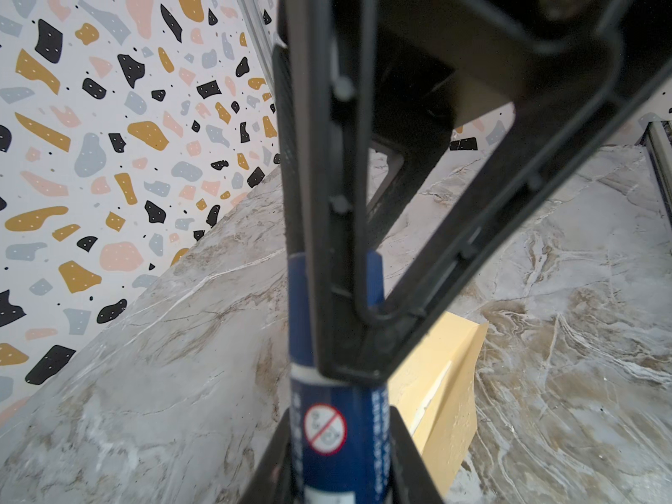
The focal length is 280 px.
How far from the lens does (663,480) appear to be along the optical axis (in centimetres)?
18.0

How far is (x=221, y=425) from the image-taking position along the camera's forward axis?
0.977ft

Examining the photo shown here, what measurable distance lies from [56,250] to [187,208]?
210 mm

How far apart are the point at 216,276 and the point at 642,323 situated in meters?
0.544

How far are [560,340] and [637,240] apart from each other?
17.0cm

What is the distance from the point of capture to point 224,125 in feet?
2.093

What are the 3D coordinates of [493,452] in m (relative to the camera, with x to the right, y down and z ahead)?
(0.128, 0.152, 0.217)

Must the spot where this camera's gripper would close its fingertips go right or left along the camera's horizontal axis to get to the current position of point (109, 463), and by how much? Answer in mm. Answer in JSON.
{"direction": "left", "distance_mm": 247}

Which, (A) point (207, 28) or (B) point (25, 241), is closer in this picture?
(B) point (25, 241)

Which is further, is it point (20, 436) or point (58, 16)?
point (58, 16)

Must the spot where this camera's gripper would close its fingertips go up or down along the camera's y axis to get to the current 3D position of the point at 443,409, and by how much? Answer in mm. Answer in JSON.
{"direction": "down", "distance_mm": 80}

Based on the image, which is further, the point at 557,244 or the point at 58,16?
the point at 58,16

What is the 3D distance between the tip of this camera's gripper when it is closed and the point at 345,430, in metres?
0.040

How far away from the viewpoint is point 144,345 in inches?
16.41

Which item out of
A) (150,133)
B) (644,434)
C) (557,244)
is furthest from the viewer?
(150,133)

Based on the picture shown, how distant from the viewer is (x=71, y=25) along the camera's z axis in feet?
1.402

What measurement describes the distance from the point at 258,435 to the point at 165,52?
603 mm

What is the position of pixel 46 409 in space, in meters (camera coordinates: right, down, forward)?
(-0.388, 0.197, 0.383)

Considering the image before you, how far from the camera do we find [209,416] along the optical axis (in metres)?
0.308

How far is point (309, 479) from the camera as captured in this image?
60 mm

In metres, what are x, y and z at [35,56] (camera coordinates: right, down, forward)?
(-0.398, -0.243, 0.403)

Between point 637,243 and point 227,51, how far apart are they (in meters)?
0.757

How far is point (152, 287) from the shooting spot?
51.6 centimetres

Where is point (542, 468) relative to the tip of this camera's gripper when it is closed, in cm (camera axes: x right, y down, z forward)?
(15.5, 9.9, 11.1)

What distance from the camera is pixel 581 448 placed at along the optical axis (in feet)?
0.668

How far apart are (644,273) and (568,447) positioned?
0.205 metres

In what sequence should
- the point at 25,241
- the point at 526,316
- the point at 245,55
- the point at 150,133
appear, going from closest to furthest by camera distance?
the point at 526,316 < the point at 25,241 < the point at 150,133 < the point at 245,55
